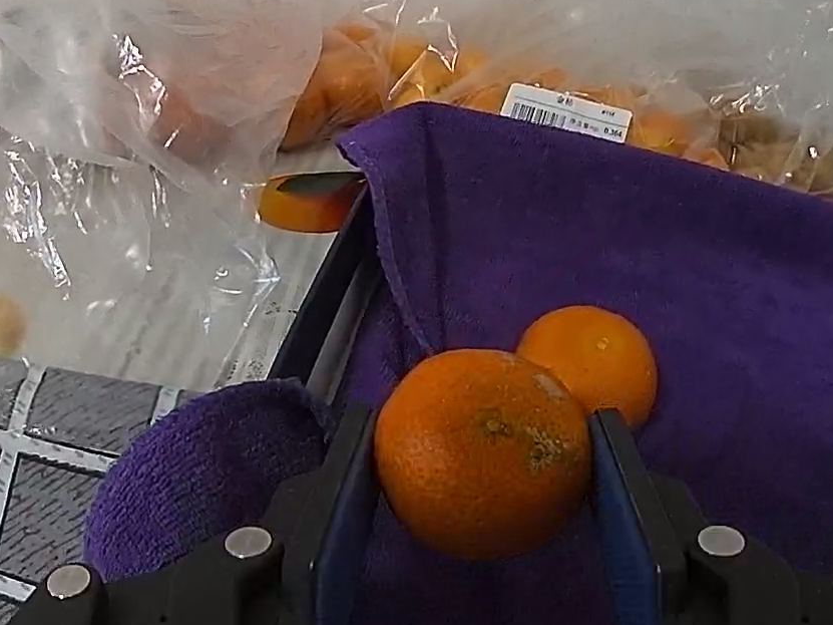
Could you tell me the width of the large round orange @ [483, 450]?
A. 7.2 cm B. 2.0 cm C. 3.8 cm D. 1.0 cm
C.
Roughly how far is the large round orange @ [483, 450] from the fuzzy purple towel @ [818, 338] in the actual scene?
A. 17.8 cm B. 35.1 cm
A.
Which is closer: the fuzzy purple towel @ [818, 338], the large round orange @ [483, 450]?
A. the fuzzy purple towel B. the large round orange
B.
